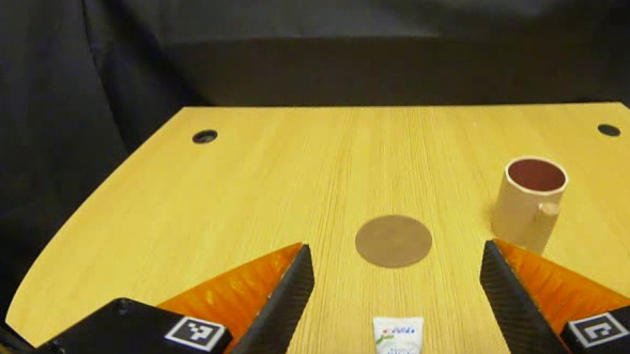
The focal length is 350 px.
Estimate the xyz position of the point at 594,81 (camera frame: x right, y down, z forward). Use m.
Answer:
(0.606, -0.212, 0.527)

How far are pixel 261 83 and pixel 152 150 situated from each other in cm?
27.4

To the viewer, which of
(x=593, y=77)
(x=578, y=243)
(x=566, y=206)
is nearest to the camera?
(x=578, y=243)

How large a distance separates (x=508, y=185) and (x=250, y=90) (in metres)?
0.56

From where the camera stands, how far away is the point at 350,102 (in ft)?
2.21

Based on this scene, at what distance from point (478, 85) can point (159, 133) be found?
65.6cm

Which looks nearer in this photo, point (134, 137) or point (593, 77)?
point (593, 77)

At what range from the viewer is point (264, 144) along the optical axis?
56.3 centimetres

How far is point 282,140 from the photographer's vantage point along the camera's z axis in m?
0.57

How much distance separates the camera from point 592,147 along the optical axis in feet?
1.42

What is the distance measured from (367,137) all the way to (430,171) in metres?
0.14

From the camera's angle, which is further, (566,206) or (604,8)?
(604,8)

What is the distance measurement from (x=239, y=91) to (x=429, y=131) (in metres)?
0.41

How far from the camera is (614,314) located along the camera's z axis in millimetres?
60

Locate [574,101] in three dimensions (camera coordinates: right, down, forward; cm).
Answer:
(57.5, -17.0, 57.5)

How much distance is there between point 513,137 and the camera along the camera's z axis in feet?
1.62

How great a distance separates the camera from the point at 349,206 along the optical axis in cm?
41.7

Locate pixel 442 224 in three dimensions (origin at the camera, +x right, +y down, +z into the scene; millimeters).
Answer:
(142, 66, 369)

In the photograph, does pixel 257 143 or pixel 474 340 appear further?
pixel 257 143

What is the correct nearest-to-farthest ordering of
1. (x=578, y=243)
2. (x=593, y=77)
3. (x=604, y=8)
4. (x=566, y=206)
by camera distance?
(x=578, y=243)
(x=566, y=206)
(x=604, y=8)
(x=593, y=77)

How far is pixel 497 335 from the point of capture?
0.792 feet

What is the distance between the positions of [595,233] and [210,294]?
1.312 feet

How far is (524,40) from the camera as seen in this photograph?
0.50 m
